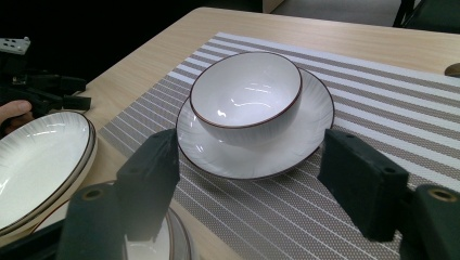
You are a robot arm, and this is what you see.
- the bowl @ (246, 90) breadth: 0.108 m
